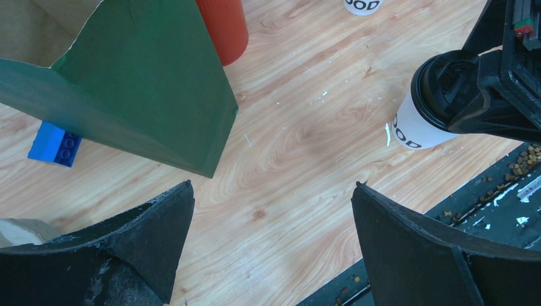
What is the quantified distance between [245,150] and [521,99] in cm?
29.5

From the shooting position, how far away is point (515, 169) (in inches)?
14.65

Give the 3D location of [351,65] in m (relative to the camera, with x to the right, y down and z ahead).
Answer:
(0.116, -0.136, 0.417)

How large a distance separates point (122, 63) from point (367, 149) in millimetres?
313

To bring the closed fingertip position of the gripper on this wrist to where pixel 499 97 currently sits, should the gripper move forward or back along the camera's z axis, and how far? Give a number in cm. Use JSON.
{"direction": "forward", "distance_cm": 3.5}

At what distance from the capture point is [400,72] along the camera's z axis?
0.409 meters

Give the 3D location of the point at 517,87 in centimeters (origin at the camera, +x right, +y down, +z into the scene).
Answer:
(13.8, -3.9, 15.5)

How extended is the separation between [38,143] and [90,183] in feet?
0.266

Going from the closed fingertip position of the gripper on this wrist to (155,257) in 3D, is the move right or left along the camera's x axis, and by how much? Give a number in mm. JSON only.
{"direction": "left", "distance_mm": 42}

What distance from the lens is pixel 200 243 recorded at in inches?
14.01

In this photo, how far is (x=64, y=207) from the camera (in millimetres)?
377

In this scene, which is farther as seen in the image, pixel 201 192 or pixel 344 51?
pixel 344 51

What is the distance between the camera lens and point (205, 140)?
31.6cm

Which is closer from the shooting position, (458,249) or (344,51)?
(458,249)

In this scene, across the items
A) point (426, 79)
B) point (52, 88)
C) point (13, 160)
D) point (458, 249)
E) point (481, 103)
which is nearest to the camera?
point (458, 249)

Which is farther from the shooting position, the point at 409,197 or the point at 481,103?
the point at 409,197

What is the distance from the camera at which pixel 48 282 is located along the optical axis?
5.3cm

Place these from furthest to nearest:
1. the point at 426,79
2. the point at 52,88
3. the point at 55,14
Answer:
the point at 55,14 > the point at 426,79 > the point at 52,88

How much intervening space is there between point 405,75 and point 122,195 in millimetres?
442

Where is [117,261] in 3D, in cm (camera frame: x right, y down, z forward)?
(-4.4, 2.9, 7.5)

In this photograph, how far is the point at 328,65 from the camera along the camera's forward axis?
0.419 metres

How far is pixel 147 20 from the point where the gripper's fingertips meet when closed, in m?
0.128

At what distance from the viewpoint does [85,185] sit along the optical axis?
385 millimetres

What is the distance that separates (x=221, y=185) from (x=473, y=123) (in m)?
0.290

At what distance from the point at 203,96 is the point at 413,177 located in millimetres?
285

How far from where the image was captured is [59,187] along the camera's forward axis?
38.5 cm

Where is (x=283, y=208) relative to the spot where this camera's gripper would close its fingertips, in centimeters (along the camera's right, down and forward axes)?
(1.2, 5.3, 21.4)
